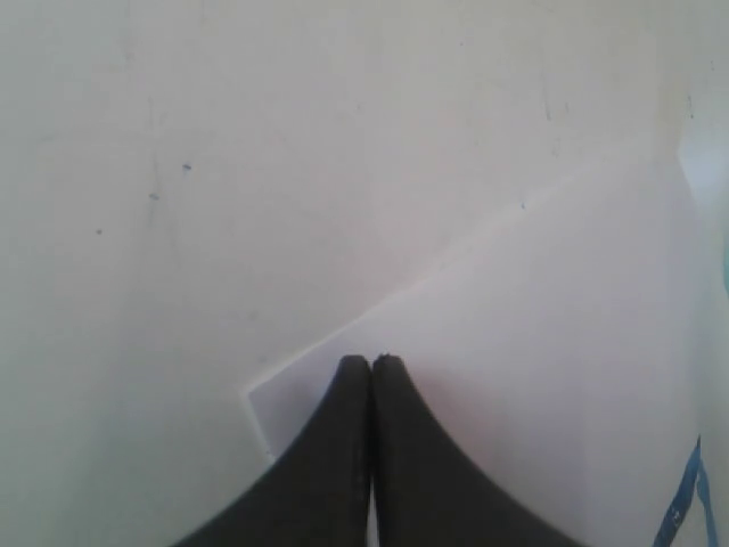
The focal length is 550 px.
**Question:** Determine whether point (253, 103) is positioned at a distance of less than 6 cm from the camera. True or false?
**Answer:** False

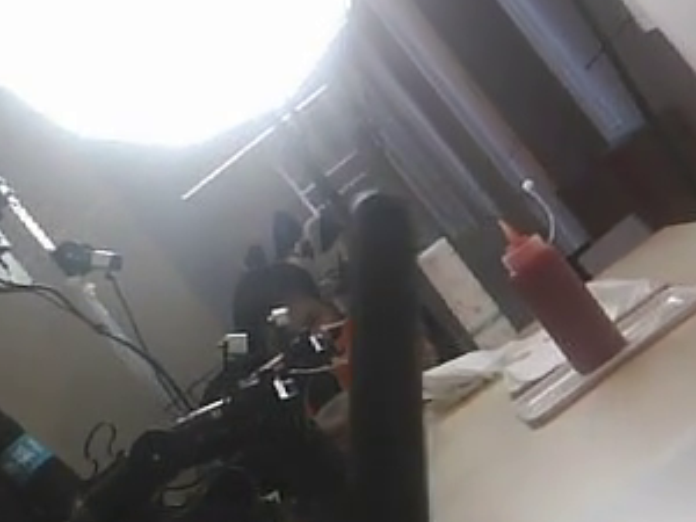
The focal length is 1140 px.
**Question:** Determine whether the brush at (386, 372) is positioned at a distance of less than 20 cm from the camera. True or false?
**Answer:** True

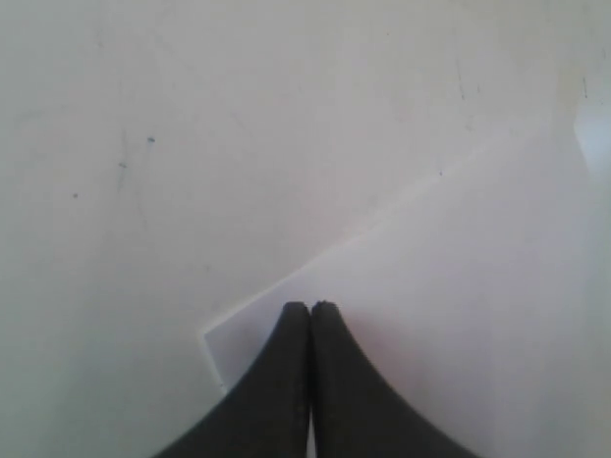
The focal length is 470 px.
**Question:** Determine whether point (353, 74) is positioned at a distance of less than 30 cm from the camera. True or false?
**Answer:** True

